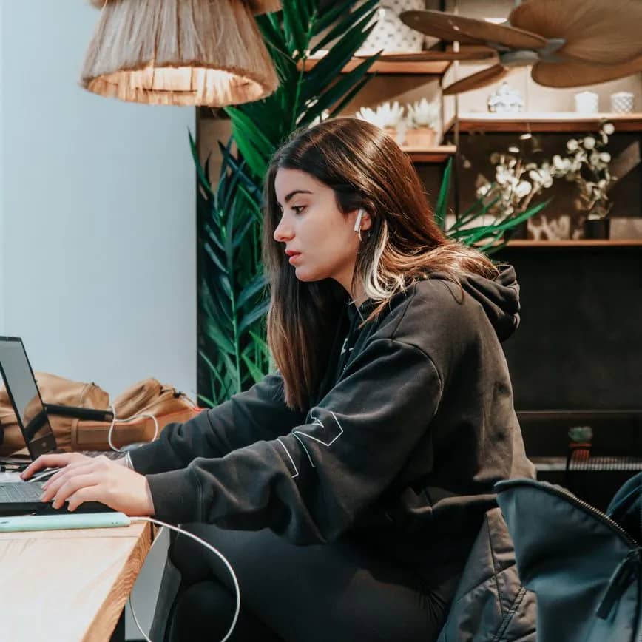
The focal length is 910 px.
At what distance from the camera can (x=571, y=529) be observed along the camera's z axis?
735 millimetres

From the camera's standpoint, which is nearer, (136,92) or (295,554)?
(295,554)

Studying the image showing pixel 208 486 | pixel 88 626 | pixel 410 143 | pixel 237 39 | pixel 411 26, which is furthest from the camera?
pixel 410 143

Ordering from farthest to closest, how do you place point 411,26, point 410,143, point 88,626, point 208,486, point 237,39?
point 410,143 > point 411,26 > point 237,39 > point 208,486 > point 88,626

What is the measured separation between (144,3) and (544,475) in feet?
11.6

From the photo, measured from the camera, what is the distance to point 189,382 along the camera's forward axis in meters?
3.45

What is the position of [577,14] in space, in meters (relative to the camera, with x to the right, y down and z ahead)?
(0.83, -0.99, 2.94)

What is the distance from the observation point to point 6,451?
2061 mm

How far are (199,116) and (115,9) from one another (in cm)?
211

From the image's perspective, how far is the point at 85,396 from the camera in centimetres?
231

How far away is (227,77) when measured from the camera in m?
2.02

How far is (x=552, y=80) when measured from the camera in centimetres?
359

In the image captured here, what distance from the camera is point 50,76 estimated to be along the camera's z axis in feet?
11.1

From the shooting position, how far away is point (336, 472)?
123 centimetres

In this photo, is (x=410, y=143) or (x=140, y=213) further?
(x=410, y=143)

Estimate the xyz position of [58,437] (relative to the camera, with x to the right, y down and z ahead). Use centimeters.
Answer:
(-63, 28, 216)

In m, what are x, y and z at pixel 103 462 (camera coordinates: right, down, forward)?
(-0.30, 0.19, 1.23)

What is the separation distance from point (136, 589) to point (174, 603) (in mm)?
1343

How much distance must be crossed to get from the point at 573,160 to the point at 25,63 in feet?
8.98

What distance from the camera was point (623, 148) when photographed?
4.84 metres

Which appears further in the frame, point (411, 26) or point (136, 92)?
point (411, 26)

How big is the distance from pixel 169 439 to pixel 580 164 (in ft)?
11.4

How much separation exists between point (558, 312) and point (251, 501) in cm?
392
